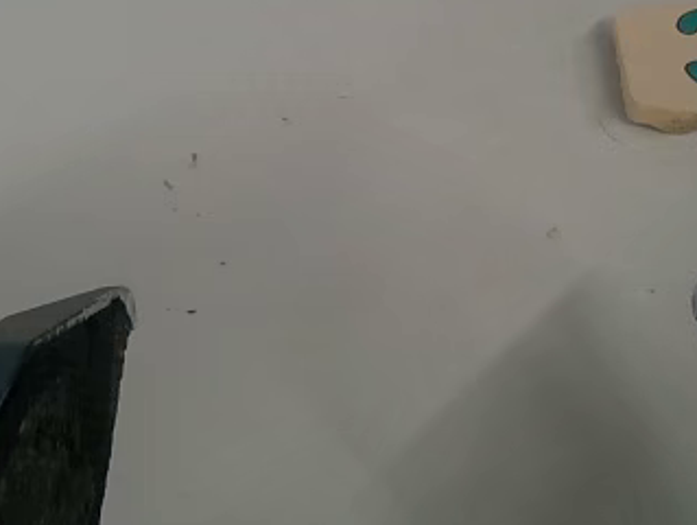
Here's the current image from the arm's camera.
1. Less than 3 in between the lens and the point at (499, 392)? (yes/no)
no
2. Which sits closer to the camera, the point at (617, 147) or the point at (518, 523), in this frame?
the point at (518, 523)
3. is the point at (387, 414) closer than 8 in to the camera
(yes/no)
yes
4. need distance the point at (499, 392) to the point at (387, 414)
0.6 in
